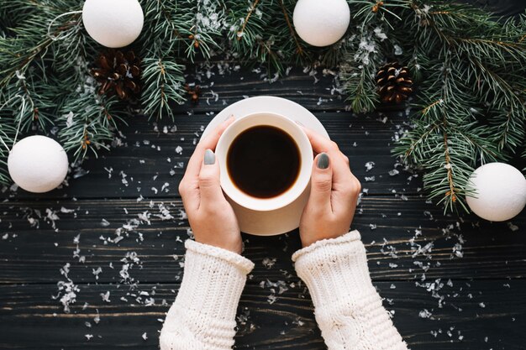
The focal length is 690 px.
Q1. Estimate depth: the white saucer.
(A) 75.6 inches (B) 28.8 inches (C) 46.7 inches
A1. B

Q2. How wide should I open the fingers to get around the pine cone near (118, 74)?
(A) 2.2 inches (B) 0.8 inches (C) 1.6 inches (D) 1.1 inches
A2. A

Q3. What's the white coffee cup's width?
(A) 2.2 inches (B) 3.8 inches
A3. B

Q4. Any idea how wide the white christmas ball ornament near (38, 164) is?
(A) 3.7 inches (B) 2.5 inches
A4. B

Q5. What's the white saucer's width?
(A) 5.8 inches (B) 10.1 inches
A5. A

